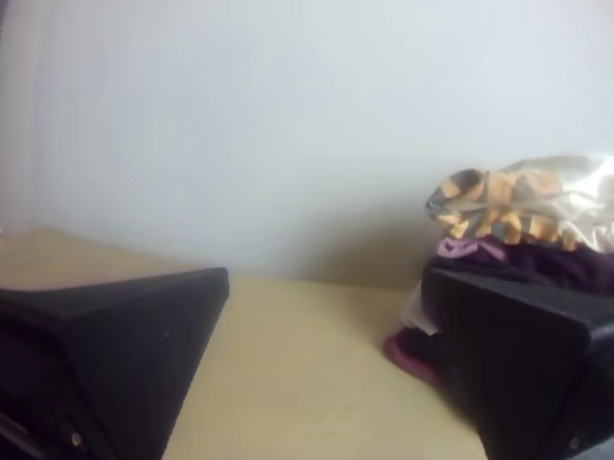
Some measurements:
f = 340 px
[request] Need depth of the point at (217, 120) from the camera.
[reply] Depth: 27.6 inches.
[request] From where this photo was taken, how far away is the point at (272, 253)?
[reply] The camera is 29.4 inches from the point at (272, 253).
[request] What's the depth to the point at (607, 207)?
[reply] 8.6 inches or so.
